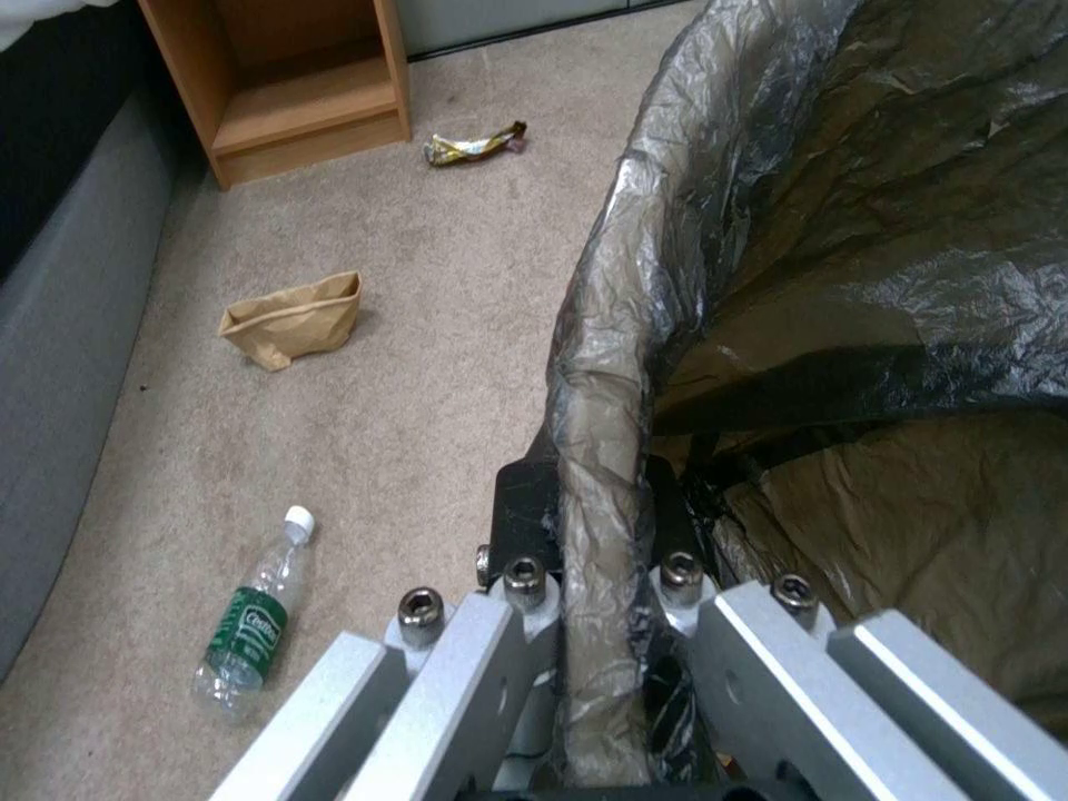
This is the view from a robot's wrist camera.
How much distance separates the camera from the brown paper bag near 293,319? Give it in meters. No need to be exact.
Around 0.73 meters.
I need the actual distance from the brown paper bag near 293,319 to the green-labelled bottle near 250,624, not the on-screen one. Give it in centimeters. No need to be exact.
Around 33 centimeters.
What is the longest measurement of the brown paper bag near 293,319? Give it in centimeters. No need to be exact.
Around 17 centimeters.
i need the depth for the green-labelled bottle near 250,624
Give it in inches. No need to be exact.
Around 20 inches.
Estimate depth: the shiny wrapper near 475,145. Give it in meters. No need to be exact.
Around 0.99 meters.
